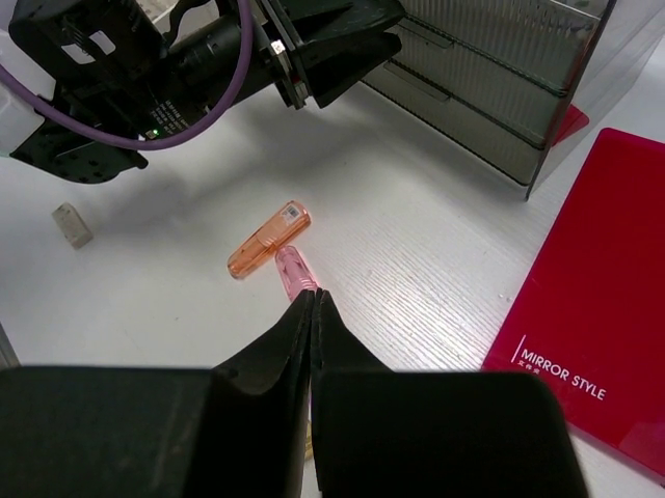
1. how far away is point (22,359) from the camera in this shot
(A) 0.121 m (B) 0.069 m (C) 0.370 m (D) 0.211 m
C
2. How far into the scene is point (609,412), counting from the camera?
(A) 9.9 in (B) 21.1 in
A
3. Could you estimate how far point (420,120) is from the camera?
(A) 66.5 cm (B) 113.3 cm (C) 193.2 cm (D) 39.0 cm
D
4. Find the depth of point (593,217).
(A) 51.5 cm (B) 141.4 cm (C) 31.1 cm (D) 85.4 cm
C
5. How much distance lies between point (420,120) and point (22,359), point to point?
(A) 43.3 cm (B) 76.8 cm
A
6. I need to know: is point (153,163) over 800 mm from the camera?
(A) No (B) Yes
A
